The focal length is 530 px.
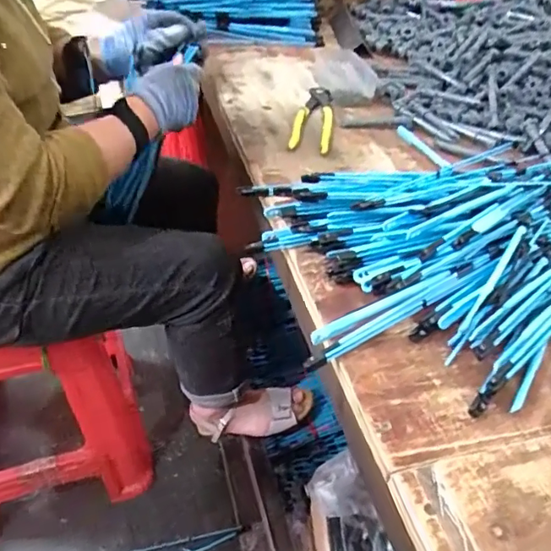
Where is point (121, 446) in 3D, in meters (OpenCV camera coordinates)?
(-0.318, 0.353, 1.085)

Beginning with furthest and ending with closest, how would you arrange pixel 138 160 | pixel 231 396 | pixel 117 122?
1. pixel 231 396
2. pixel 138 160
3. pixel 117 122

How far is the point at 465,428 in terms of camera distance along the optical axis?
0.368 meters

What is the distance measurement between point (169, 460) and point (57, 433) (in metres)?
0.289

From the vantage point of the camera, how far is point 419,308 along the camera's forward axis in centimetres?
43.9

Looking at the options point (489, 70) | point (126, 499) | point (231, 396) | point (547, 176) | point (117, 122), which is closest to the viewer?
point (547, 176)

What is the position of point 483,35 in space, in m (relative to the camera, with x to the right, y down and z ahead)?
(0.336, -0.387, 0.847)

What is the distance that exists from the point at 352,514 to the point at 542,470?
551mm

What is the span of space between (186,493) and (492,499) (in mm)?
953

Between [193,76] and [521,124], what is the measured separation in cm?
43.8

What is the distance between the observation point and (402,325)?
431mm

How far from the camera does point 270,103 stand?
727 mm

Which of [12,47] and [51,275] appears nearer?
[12,47]

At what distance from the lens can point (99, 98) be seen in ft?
2.570

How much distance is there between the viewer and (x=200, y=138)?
1.031 m

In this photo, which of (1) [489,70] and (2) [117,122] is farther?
(1) [489,70]

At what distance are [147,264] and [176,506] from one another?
2.223 ft

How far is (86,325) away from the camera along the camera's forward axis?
2.386 ft

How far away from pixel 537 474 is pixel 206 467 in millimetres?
932

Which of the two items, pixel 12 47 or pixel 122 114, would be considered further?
pixel 122 114

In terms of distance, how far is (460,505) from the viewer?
32.7 centimetres

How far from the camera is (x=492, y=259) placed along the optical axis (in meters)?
0.472

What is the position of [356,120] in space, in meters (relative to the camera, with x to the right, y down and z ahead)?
(0.110, -0.211, 0.714)
